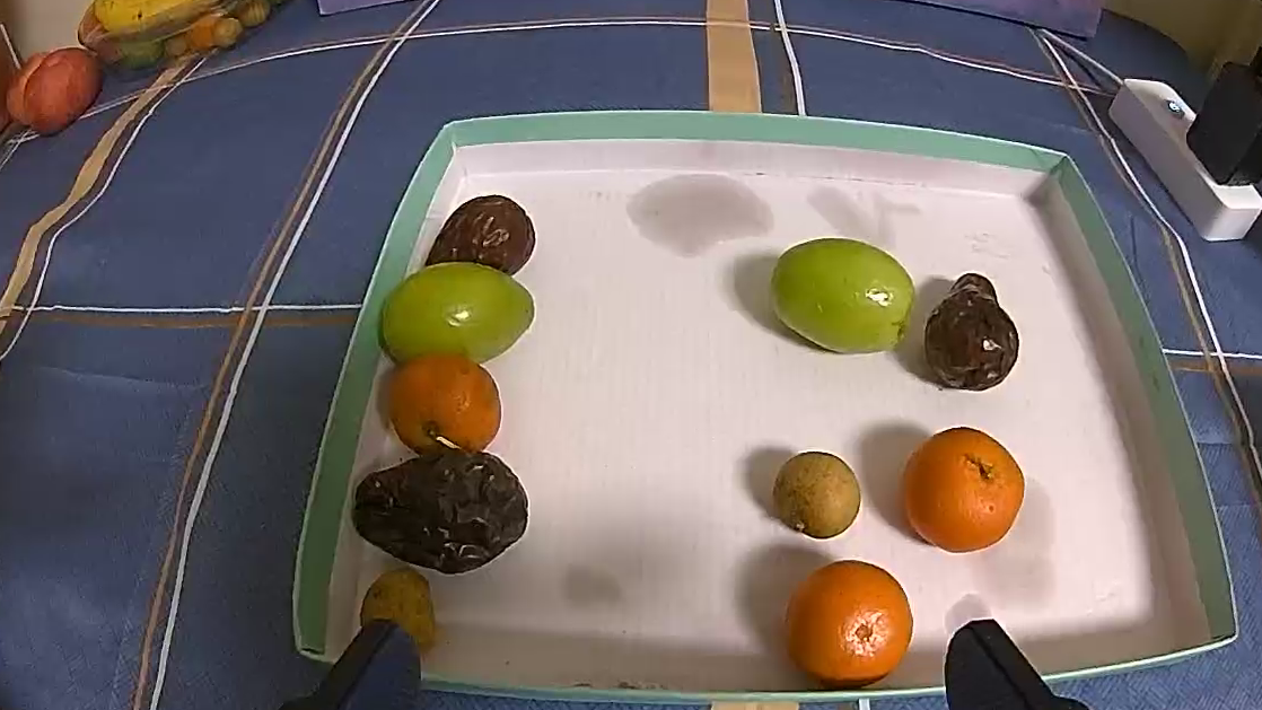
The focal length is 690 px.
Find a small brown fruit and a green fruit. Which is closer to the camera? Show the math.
Small brown fruit: pixel (815, 493), depth ≈ 19.8 cm
Green fruit: pixel (454, 313), depth ≈ 21.8 cm
Depths: 19.8 < 21.8
Closer to the camera: small brown fruit
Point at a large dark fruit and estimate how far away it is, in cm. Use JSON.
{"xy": [441, 508], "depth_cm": 18.4}
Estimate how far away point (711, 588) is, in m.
0.206
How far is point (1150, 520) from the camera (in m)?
0.215
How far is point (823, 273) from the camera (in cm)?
22.3
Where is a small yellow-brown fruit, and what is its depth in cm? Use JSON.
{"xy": [402, 603], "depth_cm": 18.3}
